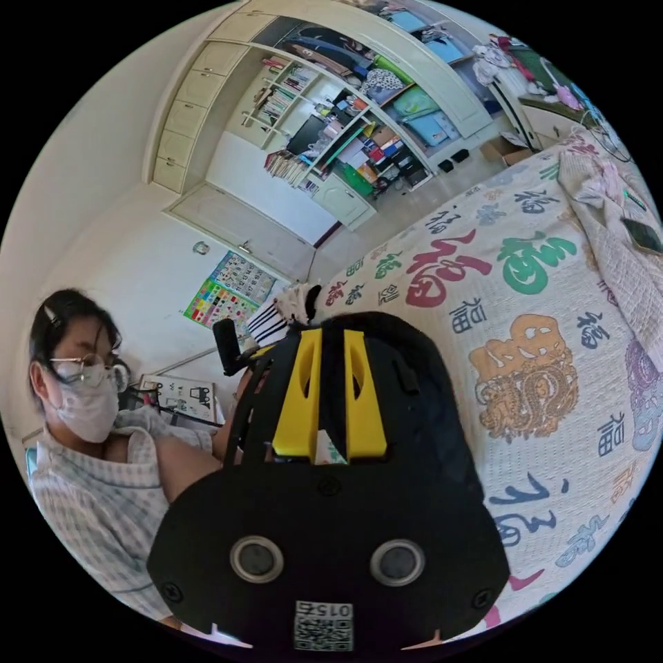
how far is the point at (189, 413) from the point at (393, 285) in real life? Roughly 5.4 feet.
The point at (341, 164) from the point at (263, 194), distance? Estimated: 3.7 feet.
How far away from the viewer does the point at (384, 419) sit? 0.2 feet from the camera.
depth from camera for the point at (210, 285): 5.5 feet from the camera.
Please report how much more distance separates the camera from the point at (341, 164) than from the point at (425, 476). The gap is 4.8 feet.
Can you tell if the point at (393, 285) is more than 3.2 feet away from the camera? No.
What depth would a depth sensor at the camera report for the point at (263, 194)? Looks like 6.7 feet.
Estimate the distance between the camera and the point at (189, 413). Roughly 4.0 feet.
